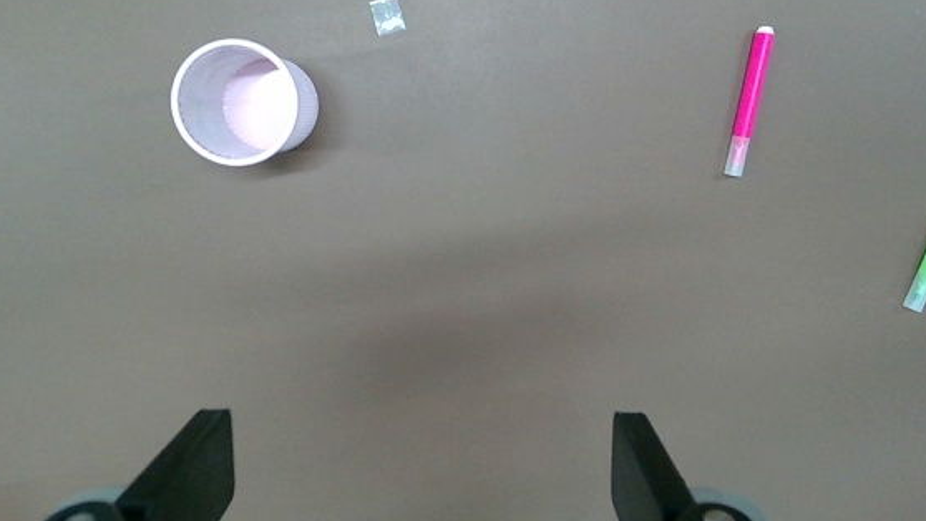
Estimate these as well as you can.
Operator: From the camera's view, to which side is the gripper displaced from the small scrap at (389, 19), right or left?
Robot: Right.
Operator: From the camera's view, which of the two is not the leftmost: the pale pink cup at (241, 102) or the small scrap at (389, 19)?
Robot: The small scrap.
Operator: Which side should I shove the pale pink cup at (241, 102) from, right or left, so it slides out of the frame across the closer side edge?
Robot: Right.
Operator: If the picture loses rows of pixels from its top, does the pale pink cup at (241, 102) outlast the small scrap at (389, 19)?
Robot: Yes.
